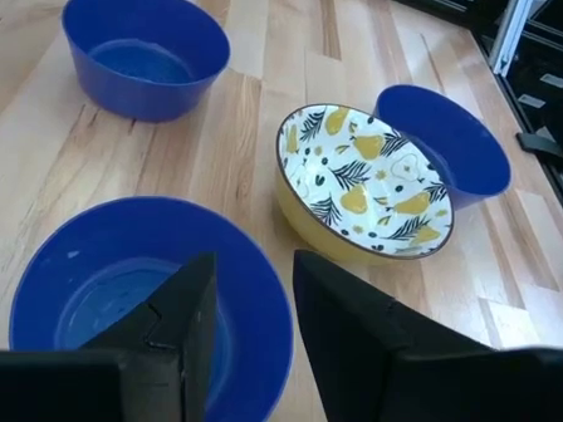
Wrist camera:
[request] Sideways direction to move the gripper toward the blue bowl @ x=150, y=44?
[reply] Left.
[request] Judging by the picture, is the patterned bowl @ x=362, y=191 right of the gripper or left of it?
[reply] Right.
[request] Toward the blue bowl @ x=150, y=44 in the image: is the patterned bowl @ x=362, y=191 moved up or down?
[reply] Up.
